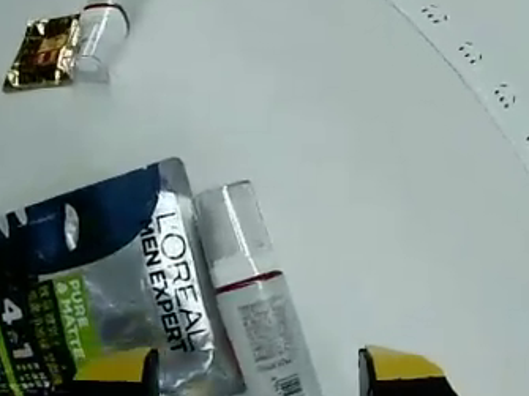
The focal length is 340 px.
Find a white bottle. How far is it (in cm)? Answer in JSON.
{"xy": [253, 294], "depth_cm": 12.4}
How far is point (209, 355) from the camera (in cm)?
14.1
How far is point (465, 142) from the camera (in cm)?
17.9
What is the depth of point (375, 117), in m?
0.18
